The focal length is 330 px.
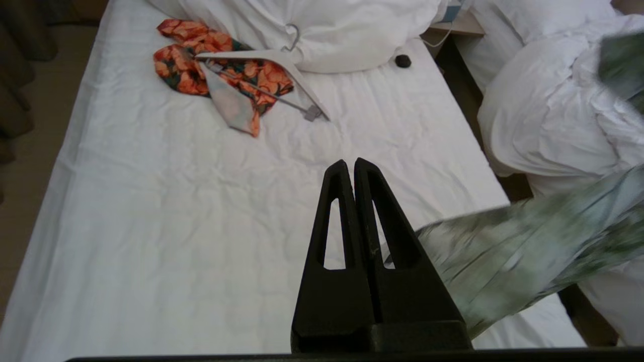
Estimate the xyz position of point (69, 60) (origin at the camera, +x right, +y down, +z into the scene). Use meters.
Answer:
(-1.333, -0.657, 1.691)

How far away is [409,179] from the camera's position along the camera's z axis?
2.986 ft

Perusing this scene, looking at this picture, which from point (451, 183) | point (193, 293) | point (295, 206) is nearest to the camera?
point (193, 293)

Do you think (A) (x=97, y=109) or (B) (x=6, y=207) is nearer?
(A) (x=97, y=109)

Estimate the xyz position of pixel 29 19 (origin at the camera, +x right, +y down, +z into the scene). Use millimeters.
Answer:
(-1340, -757, 1474)

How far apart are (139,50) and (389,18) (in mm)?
791

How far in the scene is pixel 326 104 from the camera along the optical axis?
1.03 metres

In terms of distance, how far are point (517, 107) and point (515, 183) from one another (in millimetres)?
533

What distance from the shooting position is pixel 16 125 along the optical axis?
1.33 meters

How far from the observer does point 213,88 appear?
923mm

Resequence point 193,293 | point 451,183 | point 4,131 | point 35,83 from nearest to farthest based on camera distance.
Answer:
point 193,293 < point 451,183 < point 4,131 < point 35,83

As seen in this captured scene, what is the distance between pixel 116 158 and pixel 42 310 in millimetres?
348

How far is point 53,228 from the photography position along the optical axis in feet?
2.08

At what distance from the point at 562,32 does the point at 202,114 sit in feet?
4.89

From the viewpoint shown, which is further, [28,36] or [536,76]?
[28,36]

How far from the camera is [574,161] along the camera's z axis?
1.20 m

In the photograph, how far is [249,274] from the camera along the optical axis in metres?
0.68

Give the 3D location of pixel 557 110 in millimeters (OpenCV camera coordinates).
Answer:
(891, -281, 1211)

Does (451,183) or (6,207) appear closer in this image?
(451,183)

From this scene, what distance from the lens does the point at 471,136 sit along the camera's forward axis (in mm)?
1077

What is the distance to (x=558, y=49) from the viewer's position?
4.213 feet

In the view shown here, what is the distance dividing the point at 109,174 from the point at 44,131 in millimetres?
1051

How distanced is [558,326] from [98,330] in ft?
3.18
